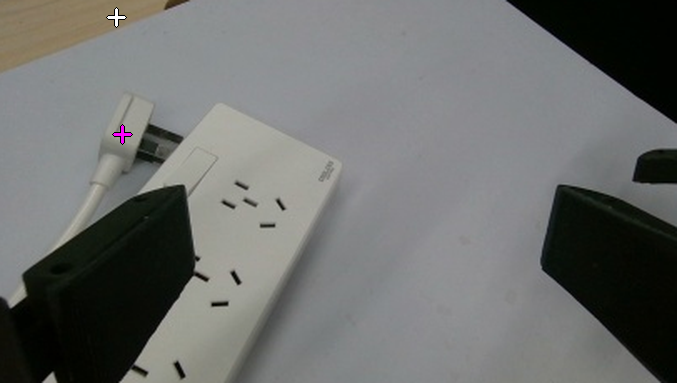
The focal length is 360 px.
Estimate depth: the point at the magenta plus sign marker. About 18.7 cm.
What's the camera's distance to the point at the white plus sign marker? About 29.1 cm.
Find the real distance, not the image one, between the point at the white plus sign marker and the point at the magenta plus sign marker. About 16.5 cm.
